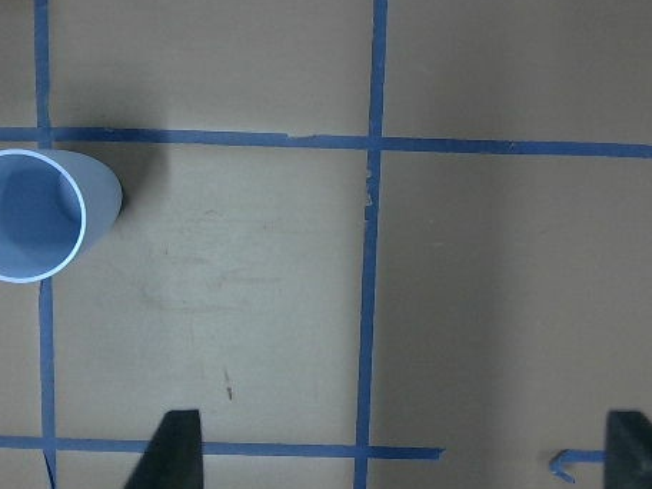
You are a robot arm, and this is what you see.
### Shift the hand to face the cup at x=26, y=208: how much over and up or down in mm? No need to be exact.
left 235 / up 11

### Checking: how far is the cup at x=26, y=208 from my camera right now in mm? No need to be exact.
455

